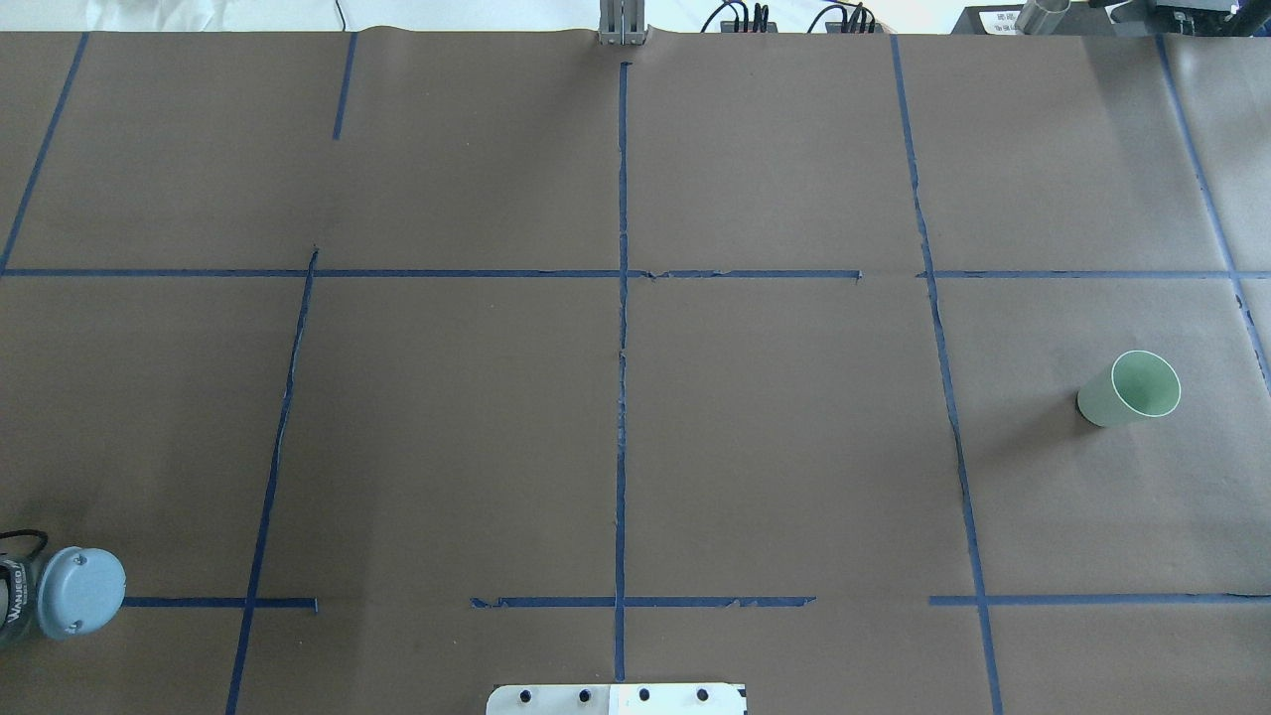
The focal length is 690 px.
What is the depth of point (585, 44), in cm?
102.6
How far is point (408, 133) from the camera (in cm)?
97.3
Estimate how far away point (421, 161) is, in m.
0.955
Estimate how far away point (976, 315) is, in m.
0.882
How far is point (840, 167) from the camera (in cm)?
96.2
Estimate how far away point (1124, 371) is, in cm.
80.9
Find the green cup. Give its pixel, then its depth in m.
(1140, 382), 0.806 m
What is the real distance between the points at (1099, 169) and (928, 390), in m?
0.434
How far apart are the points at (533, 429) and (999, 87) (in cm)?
82.8
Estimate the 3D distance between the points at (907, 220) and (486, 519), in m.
0.663
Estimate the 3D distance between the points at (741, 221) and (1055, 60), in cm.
55.1
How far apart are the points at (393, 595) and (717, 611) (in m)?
0.353
